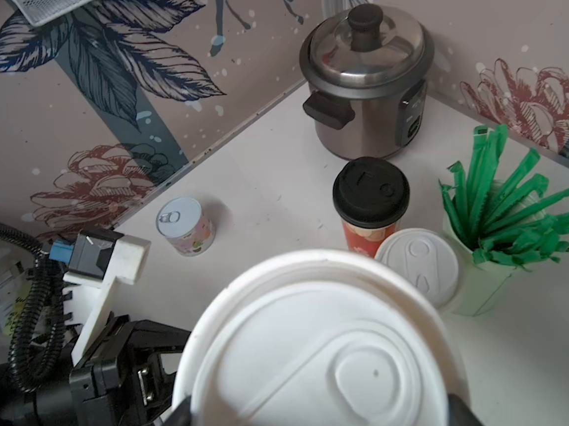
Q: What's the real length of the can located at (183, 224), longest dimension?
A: Roughly 9.5 centimetres.
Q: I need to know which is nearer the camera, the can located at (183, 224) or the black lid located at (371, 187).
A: The black lid.
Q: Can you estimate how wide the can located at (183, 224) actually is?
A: Roughly 6.6 centimetres.
